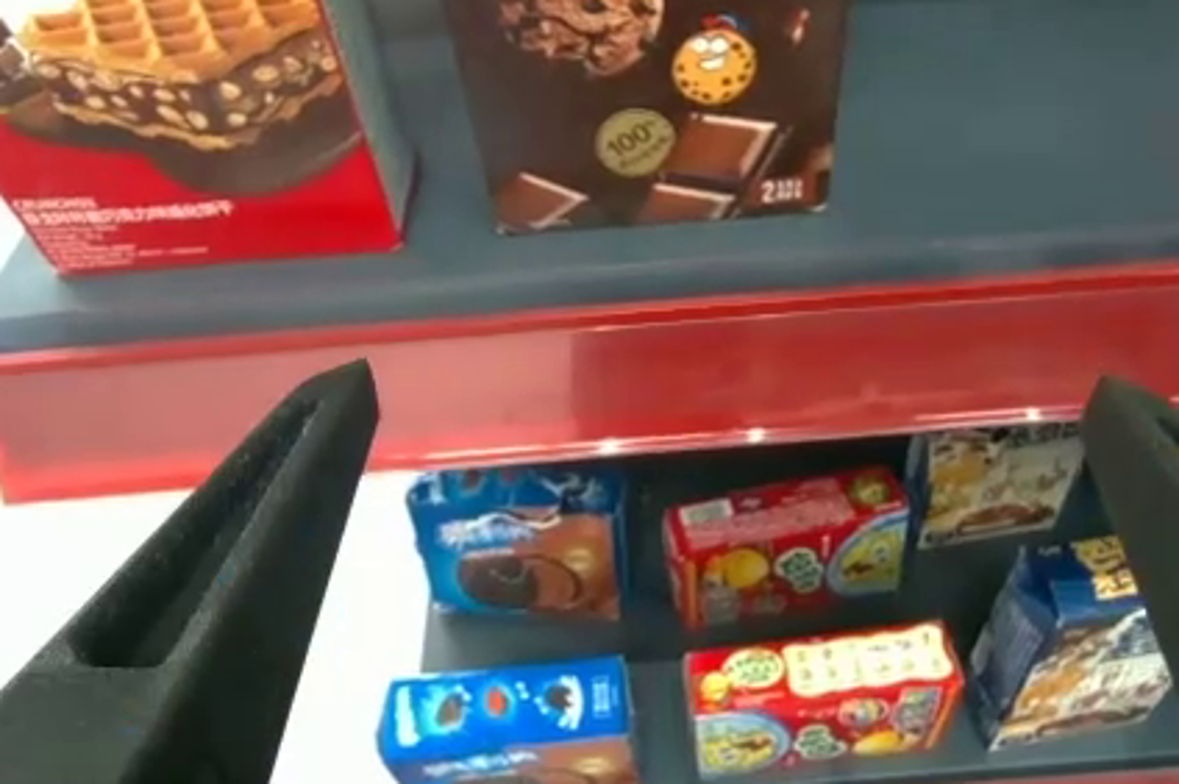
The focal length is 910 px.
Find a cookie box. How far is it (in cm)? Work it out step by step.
Pixel: (643, 68)
Opposite edges: (465, 87), (838, 87)
Size in the image = 838 − 465 = 373 px
Actual size ≈ 8.0 cm
Distance from the camera = focal length × actual size ÷ size in the image = 910 × 8.0 ÷ 373 = 19.5 cm
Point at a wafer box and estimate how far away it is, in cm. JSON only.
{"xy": [143, 82], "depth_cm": 18.4}
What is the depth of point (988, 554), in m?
0.584
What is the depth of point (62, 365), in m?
0.204
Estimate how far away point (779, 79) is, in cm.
19.4
